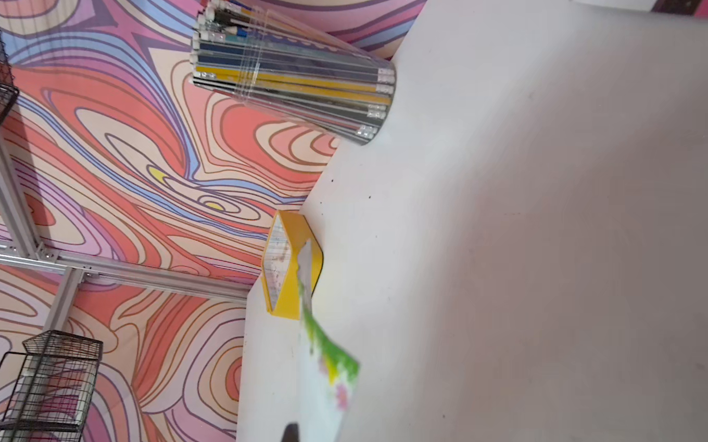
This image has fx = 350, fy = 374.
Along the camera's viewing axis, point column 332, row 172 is 47.6 cm out.
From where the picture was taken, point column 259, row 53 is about 31.1 cm away.
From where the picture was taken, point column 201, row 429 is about 65.3 cm away.
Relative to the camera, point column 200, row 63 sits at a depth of 29.8 cm.
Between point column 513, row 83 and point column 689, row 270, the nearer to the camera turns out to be point column 689, row 270.
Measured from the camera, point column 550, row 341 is 17.7 cm away.
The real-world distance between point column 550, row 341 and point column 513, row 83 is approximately 14.5 cm.
